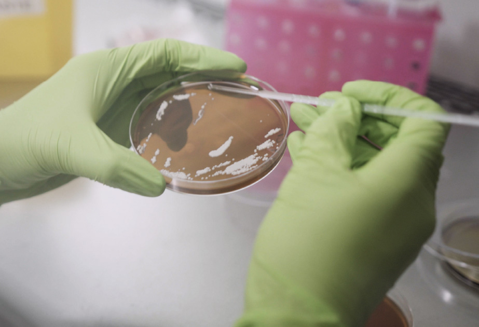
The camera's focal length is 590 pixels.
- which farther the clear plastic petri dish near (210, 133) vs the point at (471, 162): the point at (471, 162)
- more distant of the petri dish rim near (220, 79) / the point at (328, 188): the petri dish rim near (220, 79)
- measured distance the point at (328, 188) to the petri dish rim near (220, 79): 124 millimeters
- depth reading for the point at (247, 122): 330 millimeters
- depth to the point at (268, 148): 313 millimeters
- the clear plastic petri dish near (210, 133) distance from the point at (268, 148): 35 millimeters
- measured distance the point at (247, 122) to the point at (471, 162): 184 millimeters
